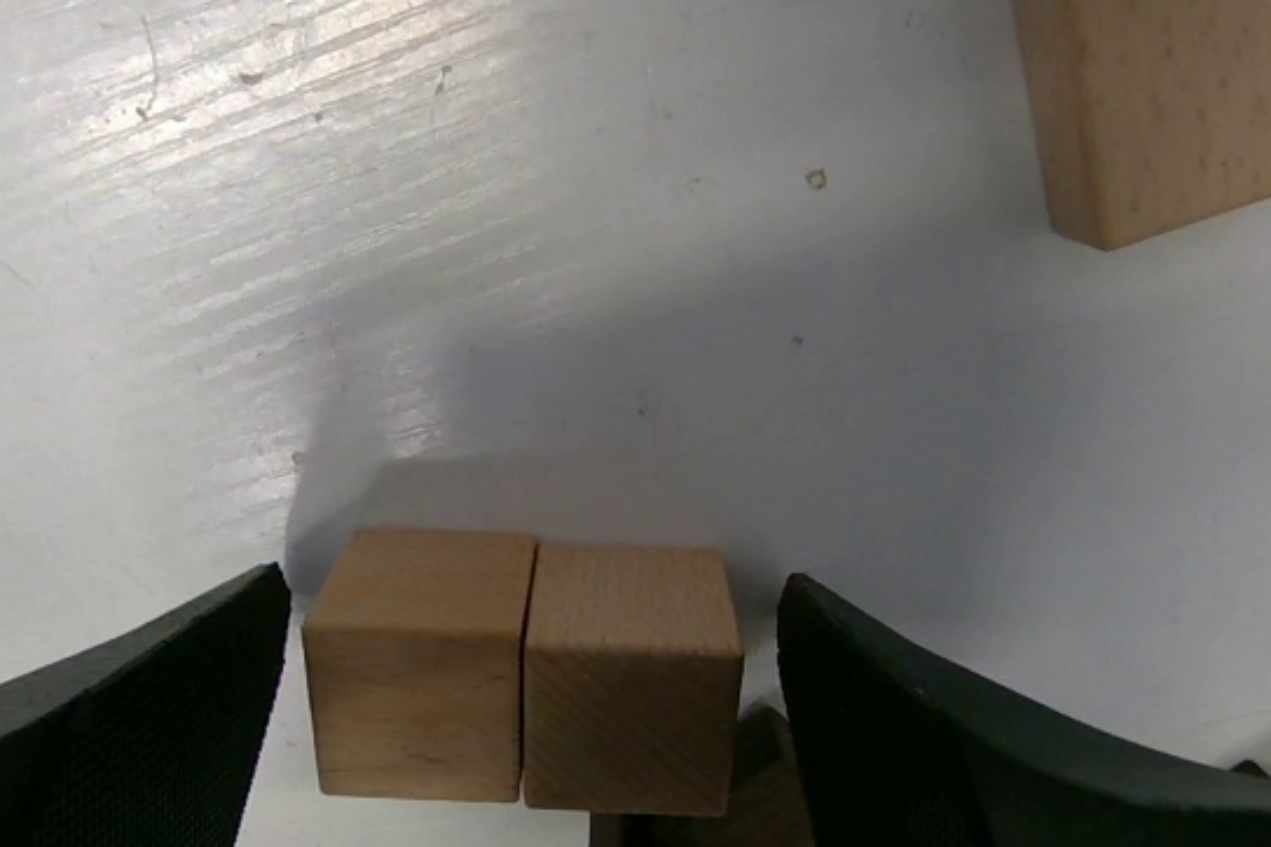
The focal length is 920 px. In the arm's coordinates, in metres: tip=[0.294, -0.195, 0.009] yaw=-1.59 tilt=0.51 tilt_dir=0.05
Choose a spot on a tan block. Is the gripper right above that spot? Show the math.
Tan block: at (413, 628)
Going straight down, the gripper lands at: (526, 585)
Error right in the image ~ -0.014 m
Error up in the image ~ 0.006 m, after correcting for the viewing angle (in raw pixels, the point is below the landing spot)
Image right, in the arm's axes = (cos(yaw), sin(yaw)) = (cos(-1.59), sin(-1.59)) = (-0.019, -1.000)
Image up, in the arm's axes = (-sin(yaw), cos(yaw)) = (1.000, -0.019)
Move = error right * image right + error up * image up = -0.014 * (-0.019, -1.000) + 0.006 * (1.000, -0.019) = (0.006, 0.014) m
Goal = tip + move = (0.294, -0.195) + (0.006, 0.014) = (0.300, -0.181) m
Length of the move = sqrt(0.006**2 + 0.014**2) = 0.015 m
Lined up (within 0.02 m)? 0.015 < 0.02, so yes
